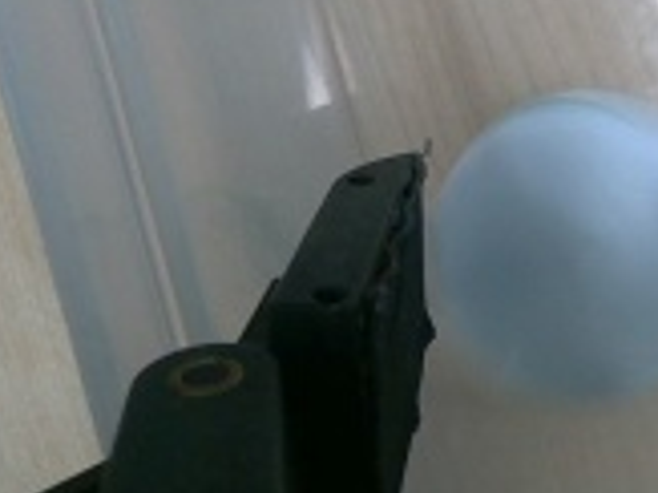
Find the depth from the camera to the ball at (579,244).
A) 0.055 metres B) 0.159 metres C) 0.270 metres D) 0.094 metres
B)
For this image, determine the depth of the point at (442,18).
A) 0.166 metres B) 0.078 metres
A)
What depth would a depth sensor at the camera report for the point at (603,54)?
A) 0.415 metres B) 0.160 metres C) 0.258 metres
B)
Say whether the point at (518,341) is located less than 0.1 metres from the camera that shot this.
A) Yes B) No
B)
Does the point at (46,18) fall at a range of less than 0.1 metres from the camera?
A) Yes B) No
B)
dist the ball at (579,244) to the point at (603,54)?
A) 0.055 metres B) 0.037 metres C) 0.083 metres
B)
